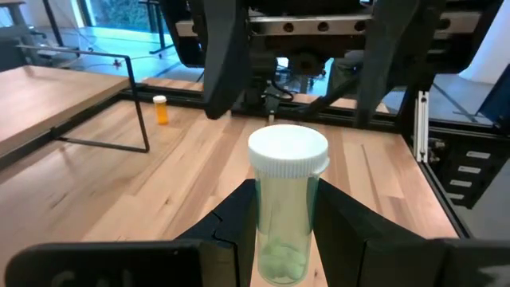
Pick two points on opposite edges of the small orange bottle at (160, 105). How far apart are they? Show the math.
Actual size ≈ 6.3 cm
Endpoints: (159, 95), (162, 123)
Size in pixels = √((162 − 159)² + (123 − 95)²) = 28 px
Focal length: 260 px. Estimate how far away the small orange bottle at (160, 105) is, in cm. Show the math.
Depth = focal length × actual size / size in pixels = 260 × 6.3 / 28 = 58.5 cm
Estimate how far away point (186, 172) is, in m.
0.45
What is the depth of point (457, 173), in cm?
61.4
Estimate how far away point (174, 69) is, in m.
3.40
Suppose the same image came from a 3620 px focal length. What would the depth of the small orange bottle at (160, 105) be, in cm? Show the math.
Depth = focal length × actual size / size in pixels = 3620 × 6.3 / 28 = 814.5 cm
